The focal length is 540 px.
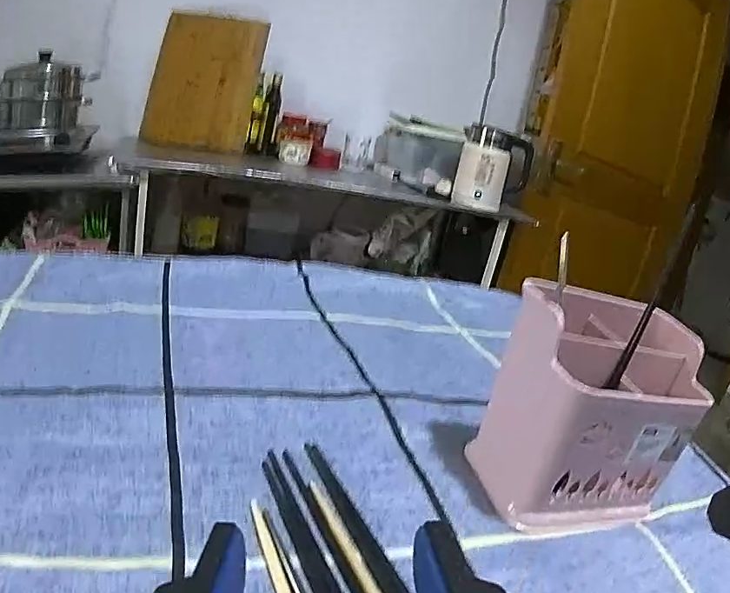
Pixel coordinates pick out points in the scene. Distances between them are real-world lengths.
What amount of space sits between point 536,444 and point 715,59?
2.153 meters

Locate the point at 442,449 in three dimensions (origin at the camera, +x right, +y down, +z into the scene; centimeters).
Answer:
(5.9, 11.2, 38.2)

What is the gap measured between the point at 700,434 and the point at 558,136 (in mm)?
1645

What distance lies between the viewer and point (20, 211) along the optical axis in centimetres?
119.7

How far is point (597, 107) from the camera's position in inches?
62.30

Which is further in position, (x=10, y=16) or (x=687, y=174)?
(x=687, y=174)

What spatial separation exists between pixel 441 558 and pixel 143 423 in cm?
28.9

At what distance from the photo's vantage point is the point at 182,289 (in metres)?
0.548

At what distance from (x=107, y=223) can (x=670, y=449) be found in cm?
126.8

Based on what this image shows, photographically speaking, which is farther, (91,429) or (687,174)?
(687,174)

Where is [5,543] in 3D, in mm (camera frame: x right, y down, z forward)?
(-186, 120, 208)

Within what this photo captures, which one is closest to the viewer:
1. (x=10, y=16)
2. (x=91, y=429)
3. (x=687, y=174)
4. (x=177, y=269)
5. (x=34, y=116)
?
(x=91, y=429)

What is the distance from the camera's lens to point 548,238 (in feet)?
5.644

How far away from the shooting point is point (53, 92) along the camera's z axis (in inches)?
44.67

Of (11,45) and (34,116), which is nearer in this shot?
(34,116)

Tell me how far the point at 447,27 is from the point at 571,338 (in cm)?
169.7

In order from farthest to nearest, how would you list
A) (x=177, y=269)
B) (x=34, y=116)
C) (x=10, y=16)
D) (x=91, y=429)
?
(x=10, y=16) > (x=34, y=116) > (x=177, y=269) > (x=91, y=429)

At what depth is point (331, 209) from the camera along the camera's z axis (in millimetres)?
1804

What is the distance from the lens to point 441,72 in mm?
1760

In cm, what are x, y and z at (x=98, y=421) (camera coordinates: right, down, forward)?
(-17.9, 7.9, 32.0)

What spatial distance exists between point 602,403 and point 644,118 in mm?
1763

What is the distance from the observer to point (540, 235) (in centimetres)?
170.7

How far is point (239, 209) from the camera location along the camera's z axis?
5.284 feet
